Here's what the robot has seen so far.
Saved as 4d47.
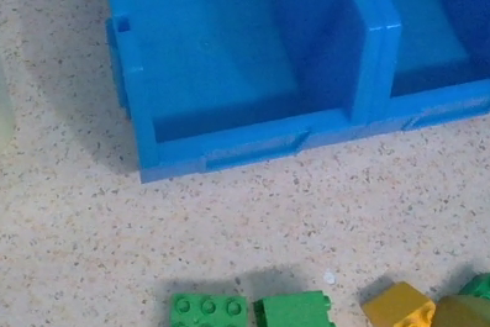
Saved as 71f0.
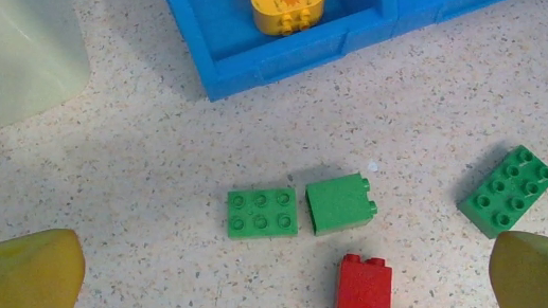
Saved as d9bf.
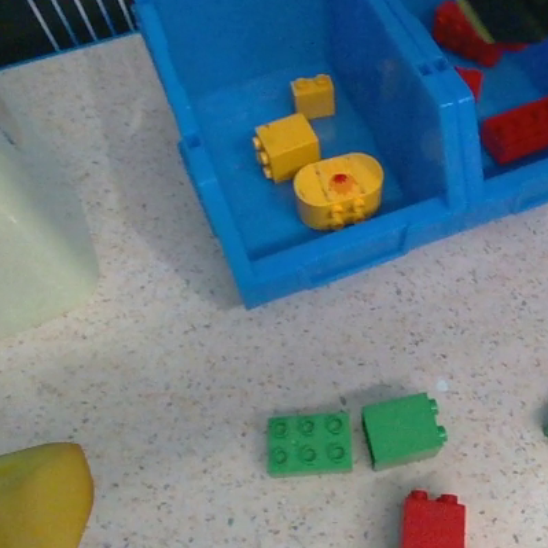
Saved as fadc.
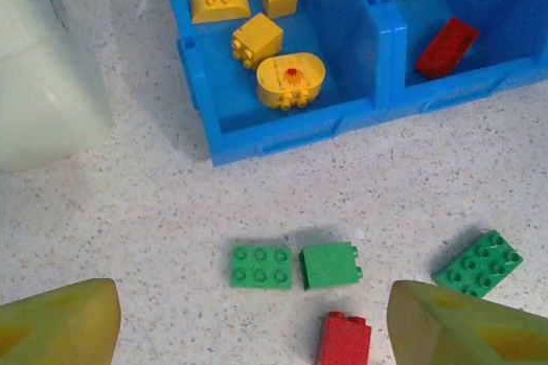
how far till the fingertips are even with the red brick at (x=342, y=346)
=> Roughly 12.9 cm
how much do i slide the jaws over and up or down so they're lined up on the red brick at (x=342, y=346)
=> Right by 6.6 cm, down by 18.4 cm
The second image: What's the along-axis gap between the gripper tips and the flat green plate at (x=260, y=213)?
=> Roughly 15.2 cm
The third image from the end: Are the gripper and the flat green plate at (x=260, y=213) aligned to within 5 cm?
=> No
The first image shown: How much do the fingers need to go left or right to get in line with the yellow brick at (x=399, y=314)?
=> Right by 13.1 cm
